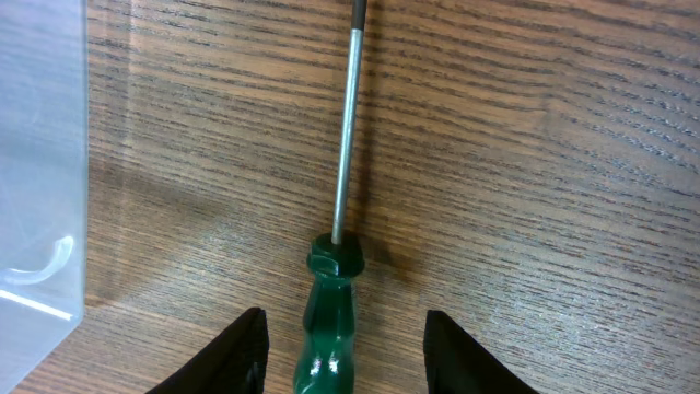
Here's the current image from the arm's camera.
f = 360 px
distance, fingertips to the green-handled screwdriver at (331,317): 0.6 cm
